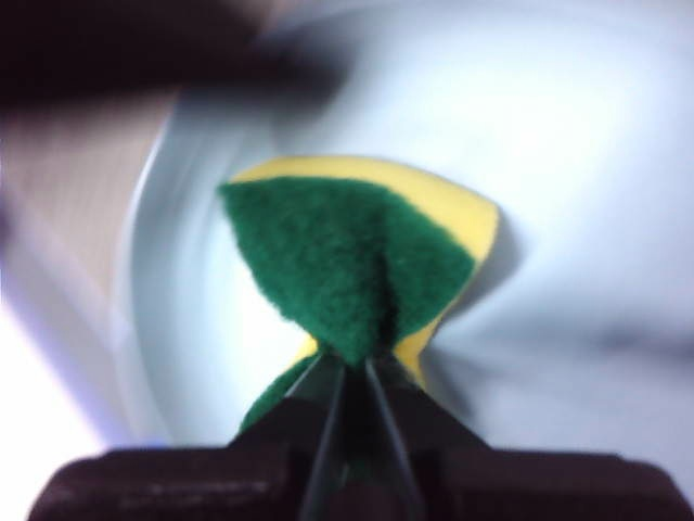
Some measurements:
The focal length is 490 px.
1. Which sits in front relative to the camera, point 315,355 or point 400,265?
Point 315,355
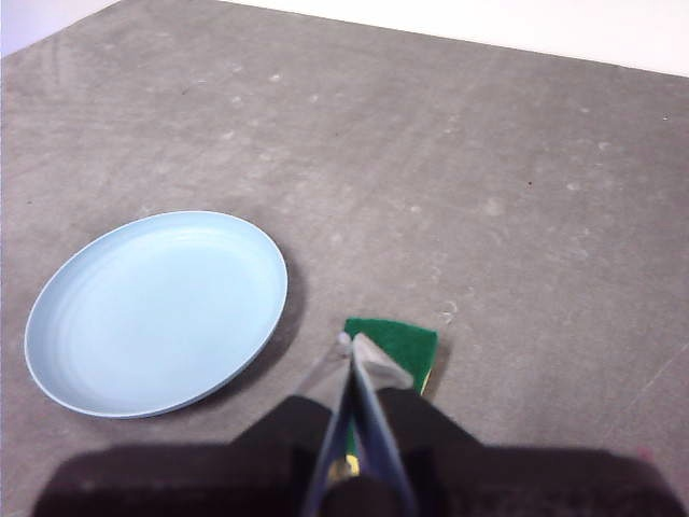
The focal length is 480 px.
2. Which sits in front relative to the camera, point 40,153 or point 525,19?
Point 40,153
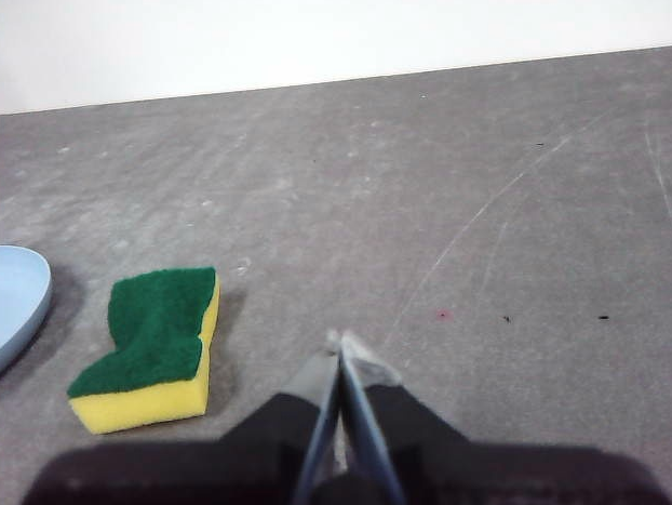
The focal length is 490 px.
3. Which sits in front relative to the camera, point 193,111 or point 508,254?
Point 508,254
